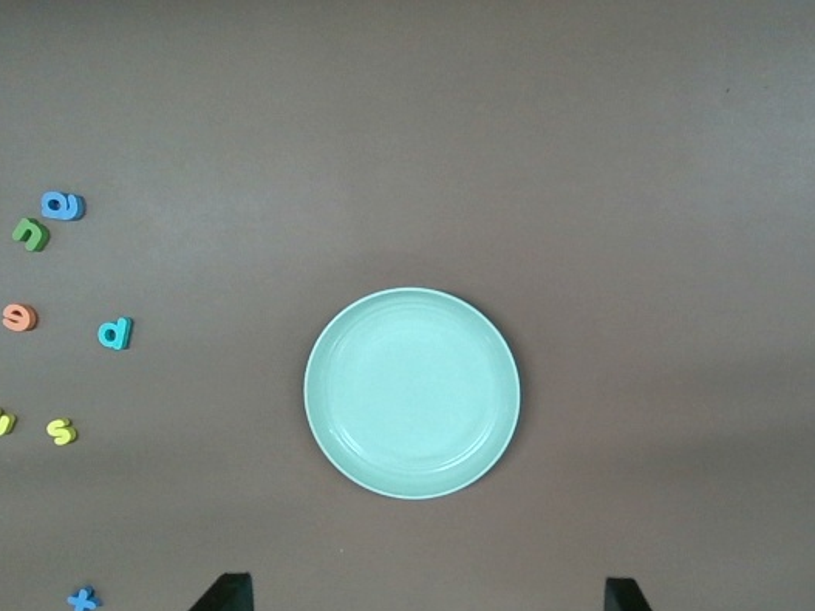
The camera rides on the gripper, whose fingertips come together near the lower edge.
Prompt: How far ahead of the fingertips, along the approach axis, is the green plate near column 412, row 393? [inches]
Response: ~16.1 in

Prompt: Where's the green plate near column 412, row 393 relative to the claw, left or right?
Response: Left

